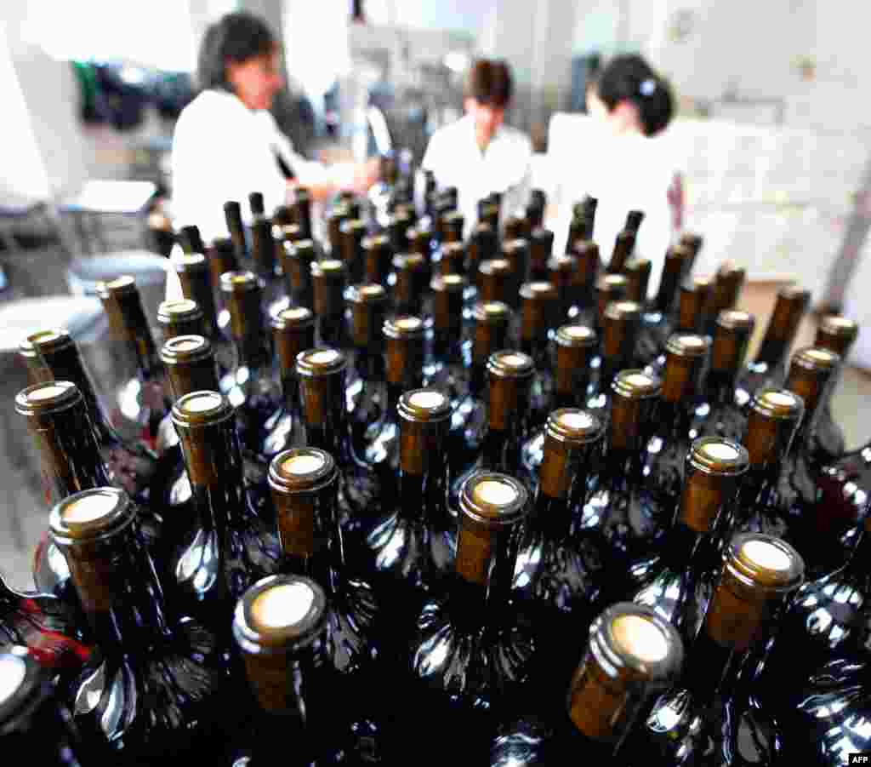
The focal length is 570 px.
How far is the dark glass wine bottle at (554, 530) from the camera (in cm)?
48.5
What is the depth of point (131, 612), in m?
0.385
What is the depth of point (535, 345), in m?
0.699
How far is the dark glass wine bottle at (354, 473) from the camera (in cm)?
52.2
